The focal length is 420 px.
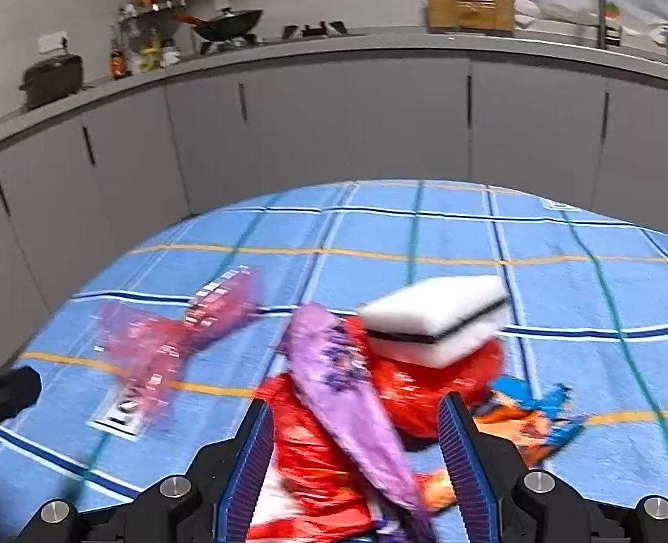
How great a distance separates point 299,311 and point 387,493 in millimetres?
108

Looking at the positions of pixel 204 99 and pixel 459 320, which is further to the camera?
pixel 204 99

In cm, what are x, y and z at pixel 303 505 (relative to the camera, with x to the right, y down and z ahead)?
(-1.3, 9.7, 15.7)

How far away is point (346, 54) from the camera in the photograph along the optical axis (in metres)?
1.278

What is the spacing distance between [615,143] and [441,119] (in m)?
0.575

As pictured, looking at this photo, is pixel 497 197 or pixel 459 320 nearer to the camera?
pixel 459 320

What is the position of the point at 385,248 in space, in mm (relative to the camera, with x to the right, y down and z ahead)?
(44, -20, 366)

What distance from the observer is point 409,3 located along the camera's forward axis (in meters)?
1.572

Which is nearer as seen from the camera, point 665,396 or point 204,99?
point 665,396

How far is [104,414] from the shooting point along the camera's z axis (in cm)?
22.1

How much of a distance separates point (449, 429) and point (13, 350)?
1557mm

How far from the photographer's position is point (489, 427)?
0.175m

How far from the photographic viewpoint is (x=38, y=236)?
119.7cm

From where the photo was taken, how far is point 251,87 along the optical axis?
147.6cm

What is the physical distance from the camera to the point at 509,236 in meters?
0.366

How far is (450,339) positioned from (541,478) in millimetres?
112

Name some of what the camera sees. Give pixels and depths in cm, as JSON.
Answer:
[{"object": "purple wrapper", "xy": [357, 419], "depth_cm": 15.9}]

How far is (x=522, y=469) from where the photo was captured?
0.077 m
